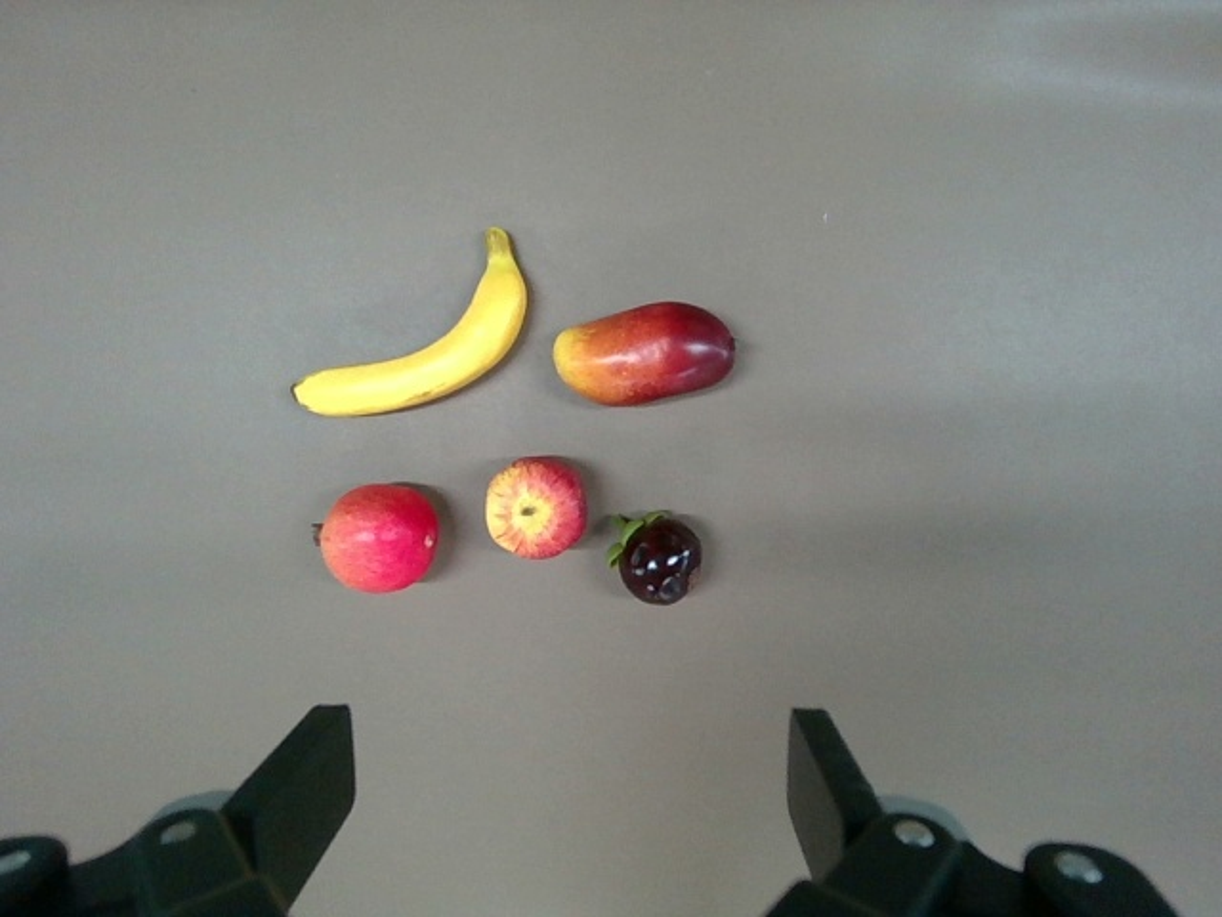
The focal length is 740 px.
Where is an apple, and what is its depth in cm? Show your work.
Location: (537, 495)
Edges: (536, 457), (536, 558)
Span in the image = 558 − 457 = 101 px
Physical span ≈ 6.8 cm
Distance = focal length × physical span ÷ span in the image = 740 × 6.8 ÷ 101 = 49.8 cm
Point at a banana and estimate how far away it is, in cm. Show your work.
Location: (422, 377)
Edges: (343, 416), (521, 274)
Span in the image = √((521 − 343)² + (416 − 274)²) = 228 px
Physical span ≈ 16.1 cm
Distance = focal length × physical span ÷ span in the image = 740 × 16.1 ÷ 228 = 52.3 cm
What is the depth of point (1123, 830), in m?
0.557
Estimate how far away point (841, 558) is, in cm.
54.6
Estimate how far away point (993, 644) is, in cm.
54.7
